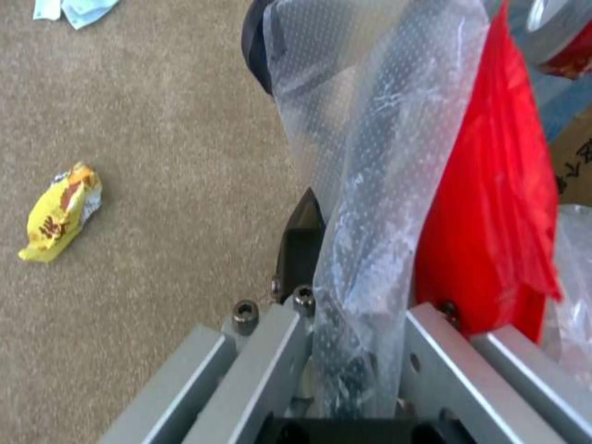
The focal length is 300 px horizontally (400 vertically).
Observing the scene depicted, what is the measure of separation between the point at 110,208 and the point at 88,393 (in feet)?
0.538

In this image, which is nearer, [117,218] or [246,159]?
[117,218]

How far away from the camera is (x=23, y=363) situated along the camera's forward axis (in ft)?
1.022

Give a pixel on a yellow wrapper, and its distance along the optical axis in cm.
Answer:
(60, 211), 34.7 cm

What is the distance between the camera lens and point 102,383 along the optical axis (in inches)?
12.47

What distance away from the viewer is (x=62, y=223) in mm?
335

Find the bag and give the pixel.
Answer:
[370, 185]

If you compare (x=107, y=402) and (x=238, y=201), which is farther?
(x=238, y=201)

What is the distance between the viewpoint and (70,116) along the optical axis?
0.412 metres

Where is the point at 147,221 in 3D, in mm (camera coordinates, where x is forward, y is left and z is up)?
(381, 188, 3)

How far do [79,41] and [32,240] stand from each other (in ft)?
0.841

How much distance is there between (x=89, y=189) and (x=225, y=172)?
16.1 cm

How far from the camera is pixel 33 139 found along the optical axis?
39.3 cm

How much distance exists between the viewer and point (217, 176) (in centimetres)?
41.7

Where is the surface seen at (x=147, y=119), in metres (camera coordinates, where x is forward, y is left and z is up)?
(0.429, 0.213, 0.113)

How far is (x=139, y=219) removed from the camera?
0.380 metres

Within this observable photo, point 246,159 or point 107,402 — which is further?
point 246,159

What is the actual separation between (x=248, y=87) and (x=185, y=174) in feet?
0.490

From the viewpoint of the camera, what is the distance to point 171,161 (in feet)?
1.357
